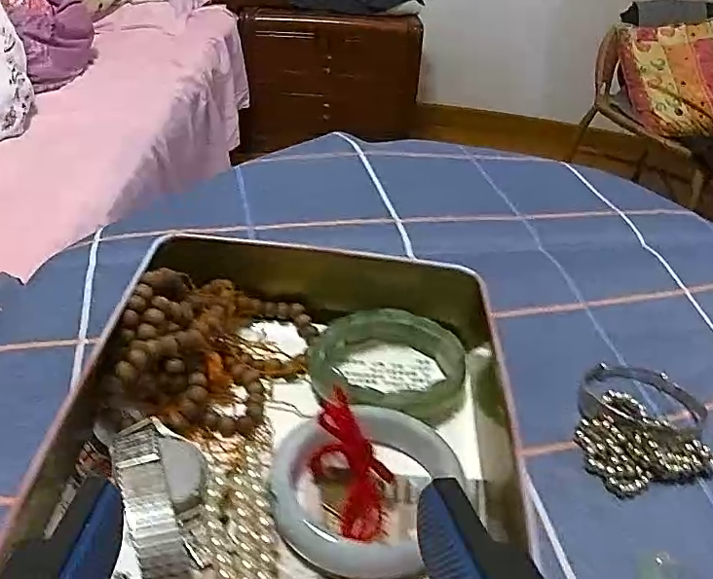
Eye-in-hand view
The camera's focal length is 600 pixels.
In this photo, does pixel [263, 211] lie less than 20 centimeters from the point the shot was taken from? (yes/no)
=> No.
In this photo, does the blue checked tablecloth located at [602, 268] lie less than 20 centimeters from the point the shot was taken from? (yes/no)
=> No.
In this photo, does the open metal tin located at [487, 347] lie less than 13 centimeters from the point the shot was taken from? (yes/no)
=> No.
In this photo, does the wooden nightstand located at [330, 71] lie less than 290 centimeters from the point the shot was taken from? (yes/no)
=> Yes.
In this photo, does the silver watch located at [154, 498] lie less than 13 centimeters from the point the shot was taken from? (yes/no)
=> No.
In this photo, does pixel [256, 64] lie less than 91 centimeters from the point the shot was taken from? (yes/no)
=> No.
